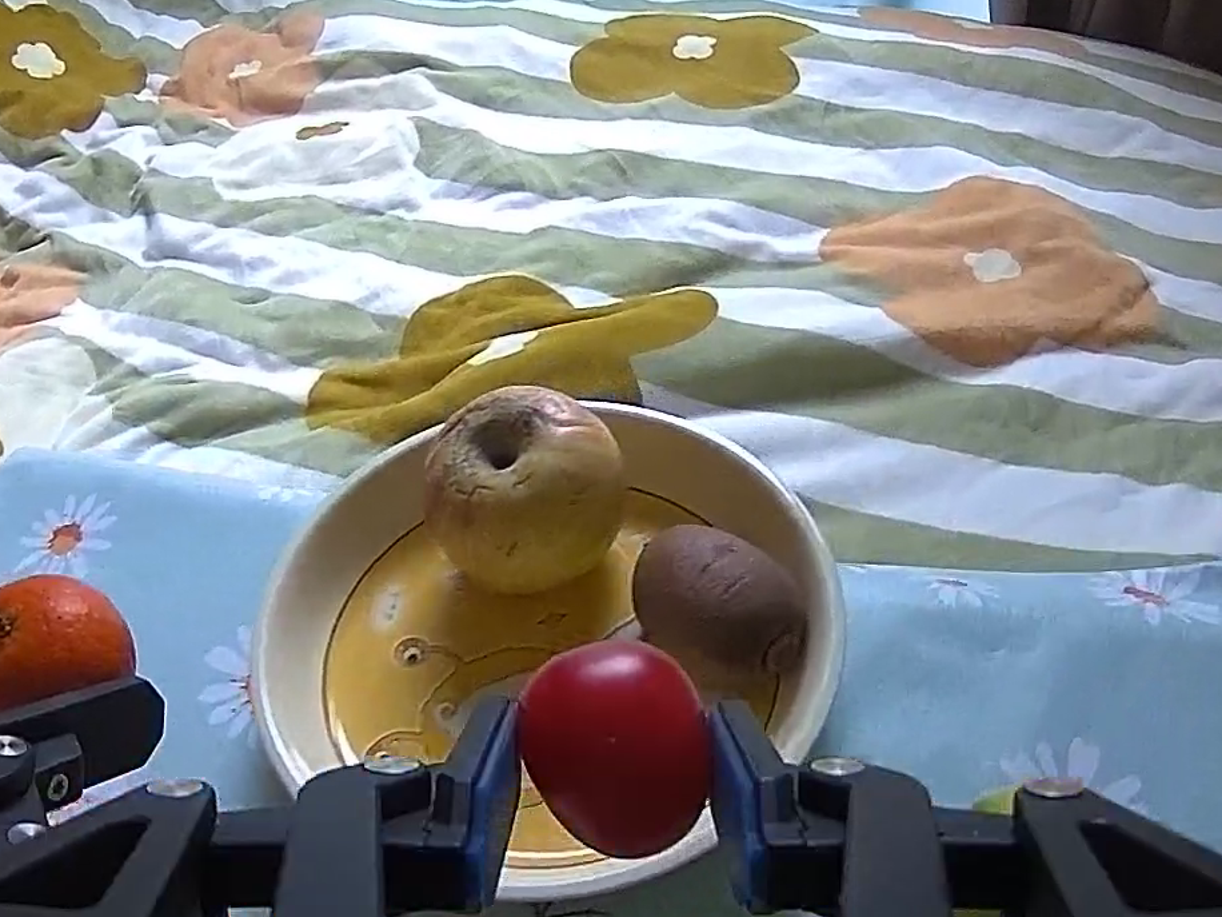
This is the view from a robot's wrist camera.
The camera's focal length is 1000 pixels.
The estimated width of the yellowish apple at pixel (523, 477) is 7 centimetres.
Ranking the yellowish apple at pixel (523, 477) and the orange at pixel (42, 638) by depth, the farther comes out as the yellowish apple.
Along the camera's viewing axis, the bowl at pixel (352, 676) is 34 centimetres out.
